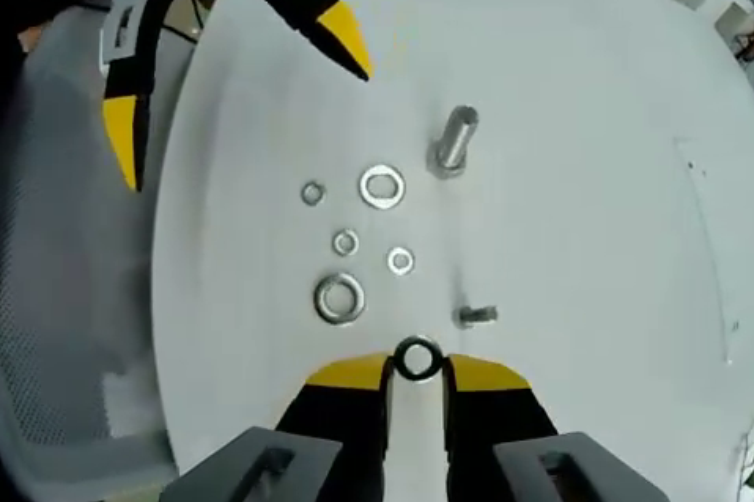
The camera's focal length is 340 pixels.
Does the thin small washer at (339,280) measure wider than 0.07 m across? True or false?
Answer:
false
